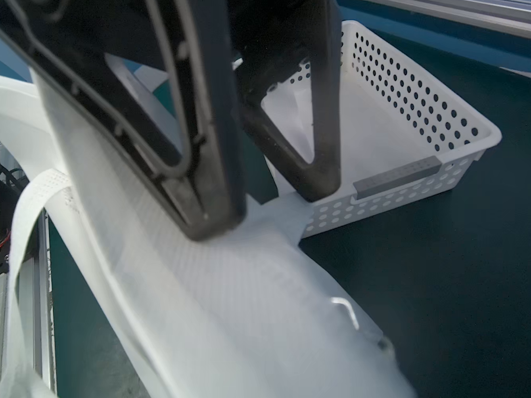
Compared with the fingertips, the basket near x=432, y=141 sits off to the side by 10 inches right.
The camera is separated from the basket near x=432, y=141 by 13 inches.
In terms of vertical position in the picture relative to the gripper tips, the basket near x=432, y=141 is further up.
